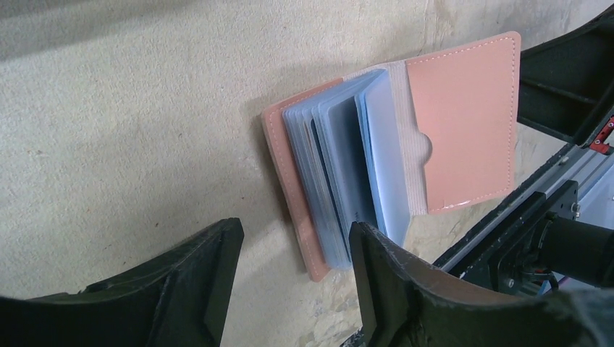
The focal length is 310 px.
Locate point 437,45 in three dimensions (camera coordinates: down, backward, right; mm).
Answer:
(-91, -215, 88)

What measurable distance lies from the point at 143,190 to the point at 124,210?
0.034 feet

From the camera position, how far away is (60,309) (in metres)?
0.041

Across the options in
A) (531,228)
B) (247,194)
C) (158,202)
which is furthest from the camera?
(531,228)

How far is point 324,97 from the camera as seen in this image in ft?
0.482

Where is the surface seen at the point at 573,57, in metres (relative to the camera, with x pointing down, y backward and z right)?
(-0.069, -0.180, 0.153)

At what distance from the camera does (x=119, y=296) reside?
2.41 inches

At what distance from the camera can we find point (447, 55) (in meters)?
0.164

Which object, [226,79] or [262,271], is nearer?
[226,79]

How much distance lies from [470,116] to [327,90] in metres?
0.085

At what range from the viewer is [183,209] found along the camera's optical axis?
0.139 metres

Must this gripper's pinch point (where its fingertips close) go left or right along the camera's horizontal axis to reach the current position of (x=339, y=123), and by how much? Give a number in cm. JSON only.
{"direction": "right", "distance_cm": 2.0}

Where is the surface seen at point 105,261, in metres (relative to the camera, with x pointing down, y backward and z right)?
(0.035, -0.126, -0.084)

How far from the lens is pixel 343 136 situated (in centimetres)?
14.1

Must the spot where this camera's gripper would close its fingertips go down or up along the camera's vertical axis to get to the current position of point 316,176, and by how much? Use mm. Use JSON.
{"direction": "up", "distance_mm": 24}

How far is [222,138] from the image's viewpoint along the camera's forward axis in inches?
5.64

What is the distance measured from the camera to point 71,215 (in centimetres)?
11.6

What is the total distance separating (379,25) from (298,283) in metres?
0.160

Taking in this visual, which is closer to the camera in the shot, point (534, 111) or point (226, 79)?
point (226, 79)

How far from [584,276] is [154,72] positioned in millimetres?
403

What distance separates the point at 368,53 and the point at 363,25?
0.61 inches

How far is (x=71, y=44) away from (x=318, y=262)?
14.9 cm

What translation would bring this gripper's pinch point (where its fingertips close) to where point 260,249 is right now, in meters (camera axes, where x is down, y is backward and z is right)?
(0.015, -0.018, -0.020)

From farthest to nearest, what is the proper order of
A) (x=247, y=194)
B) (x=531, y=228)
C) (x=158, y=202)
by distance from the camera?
(x=531, y=228) > (x=247, y=194) > (x=158, y=202)

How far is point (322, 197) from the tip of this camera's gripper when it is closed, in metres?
0.020

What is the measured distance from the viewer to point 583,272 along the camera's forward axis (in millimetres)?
305
